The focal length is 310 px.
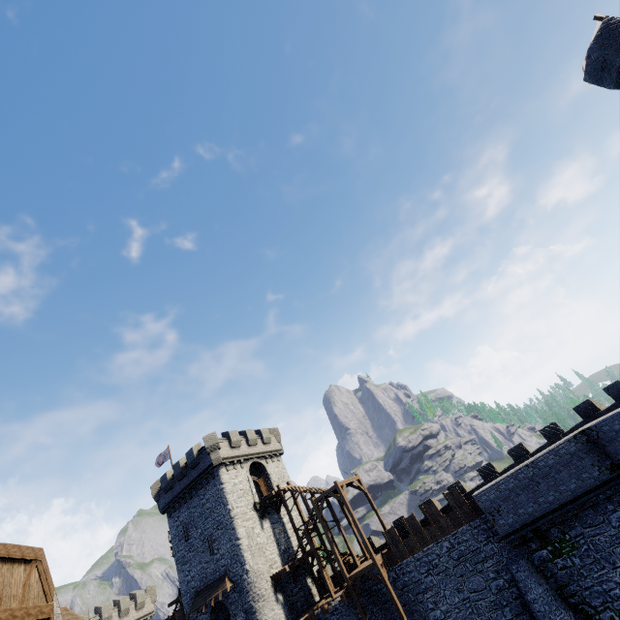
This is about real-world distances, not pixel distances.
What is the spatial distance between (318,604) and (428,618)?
8841 millimetres

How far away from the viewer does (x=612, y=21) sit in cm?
1070

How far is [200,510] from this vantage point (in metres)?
31.5

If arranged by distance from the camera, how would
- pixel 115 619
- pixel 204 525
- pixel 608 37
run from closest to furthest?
pixel 608 37
pixel 204 525
pixel 115 619

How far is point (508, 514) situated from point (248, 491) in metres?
23.2

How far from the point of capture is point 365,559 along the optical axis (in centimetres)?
2702

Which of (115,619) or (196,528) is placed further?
(115,619)

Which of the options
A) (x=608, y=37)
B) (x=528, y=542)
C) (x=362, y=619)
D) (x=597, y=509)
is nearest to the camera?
(x=608, y=37)

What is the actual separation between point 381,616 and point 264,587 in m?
9.53

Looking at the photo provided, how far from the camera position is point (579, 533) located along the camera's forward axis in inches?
726

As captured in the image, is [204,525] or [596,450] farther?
[204,525]

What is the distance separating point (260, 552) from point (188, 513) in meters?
9.24

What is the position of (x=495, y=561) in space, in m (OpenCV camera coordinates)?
(12.15, 16.46, 20.30)

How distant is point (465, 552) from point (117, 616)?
4529 centimetres

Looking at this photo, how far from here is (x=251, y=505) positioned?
102ft

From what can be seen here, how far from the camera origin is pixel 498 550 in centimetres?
2034

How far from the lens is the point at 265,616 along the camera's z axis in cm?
2470

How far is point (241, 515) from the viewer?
29.5m

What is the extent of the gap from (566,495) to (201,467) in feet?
99.7

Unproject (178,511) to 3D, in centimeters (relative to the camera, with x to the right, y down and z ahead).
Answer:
(-1408, 2156, 3325)

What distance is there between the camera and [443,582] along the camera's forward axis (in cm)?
2158

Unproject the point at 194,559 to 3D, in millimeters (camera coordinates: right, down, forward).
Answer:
(-11320, 24392, 30312)
